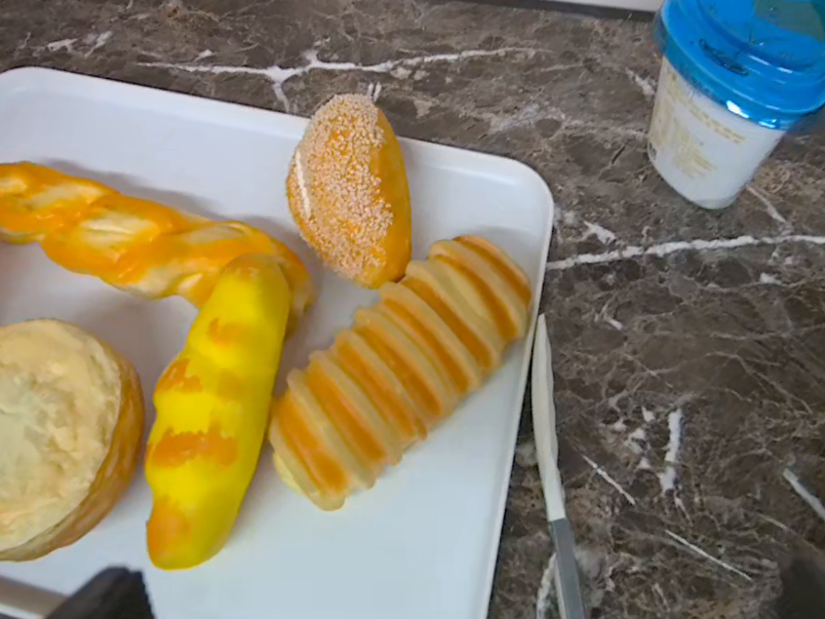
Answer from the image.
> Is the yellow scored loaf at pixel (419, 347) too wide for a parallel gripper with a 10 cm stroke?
no
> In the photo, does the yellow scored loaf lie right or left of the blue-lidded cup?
left
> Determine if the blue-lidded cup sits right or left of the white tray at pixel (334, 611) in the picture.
right
